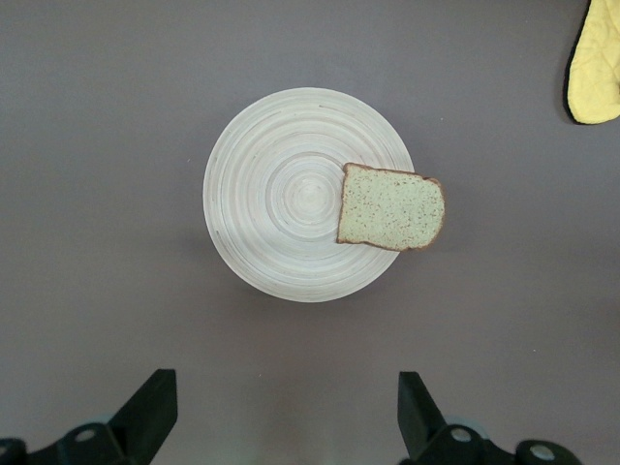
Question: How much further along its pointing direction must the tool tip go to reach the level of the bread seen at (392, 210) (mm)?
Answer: 359 millimeters.

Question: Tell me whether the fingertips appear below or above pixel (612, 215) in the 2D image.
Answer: Below.

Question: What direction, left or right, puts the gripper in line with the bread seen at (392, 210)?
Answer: Right.

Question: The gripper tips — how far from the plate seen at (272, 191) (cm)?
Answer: 40.8 centimeters.

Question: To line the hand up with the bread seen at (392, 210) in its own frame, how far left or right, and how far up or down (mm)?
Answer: 119 millimeters right; 67 millimeters up.

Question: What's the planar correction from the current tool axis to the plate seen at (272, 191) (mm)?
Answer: 49 millimeters left; 94 millimeters up.

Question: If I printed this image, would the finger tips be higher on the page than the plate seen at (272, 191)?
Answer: No.

